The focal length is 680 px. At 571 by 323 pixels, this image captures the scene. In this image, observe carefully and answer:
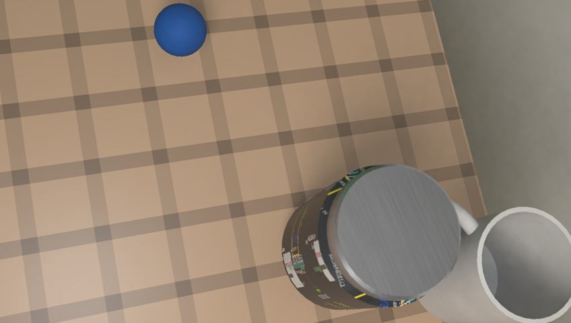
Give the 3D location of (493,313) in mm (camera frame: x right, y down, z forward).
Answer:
(126, 93, 411)

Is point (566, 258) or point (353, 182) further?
point (566, 258)

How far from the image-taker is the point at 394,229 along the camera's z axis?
0.375 metres

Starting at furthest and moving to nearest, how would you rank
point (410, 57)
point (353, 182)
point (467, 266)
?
point (410, 57)
point (467, 266)
point (353, 182)

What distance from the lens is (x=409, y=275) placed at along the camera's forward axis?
37.1cm

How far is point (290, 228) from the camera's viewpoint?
45.3 cm

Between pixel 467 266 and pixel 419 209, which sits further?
pixel 467 266

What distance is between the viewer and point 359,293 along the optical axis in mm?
380

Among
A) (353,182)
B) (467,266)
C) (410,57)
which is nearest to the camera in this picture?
(353,182)

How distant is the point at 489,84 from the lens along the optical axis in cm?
78.4

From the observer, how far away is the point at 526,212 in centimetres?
42.1

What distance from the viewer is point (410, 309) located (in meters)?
0.487

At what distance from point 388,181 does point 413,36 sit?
0.652 feet

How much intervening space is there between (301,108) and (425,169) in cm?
10.5

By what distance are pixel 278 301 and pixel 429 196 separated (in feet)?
0.463

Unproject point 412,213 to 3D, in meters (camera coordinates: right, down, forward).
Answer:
(0.071, 0.029, 0.380)

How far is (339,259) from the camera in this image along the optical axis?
367 millimetres

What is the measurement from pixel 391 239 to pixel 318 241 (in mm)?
41

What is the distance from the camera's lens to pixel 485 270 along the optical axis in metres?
0.504

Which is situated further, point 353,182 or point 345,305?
point 345,305

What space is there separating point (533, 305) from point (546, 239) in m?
0.044

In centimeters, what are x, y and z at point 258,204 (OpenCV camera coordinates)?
(-1.9, 3.0, 47.8)

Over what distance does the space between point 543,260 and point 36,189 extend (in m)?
0.338
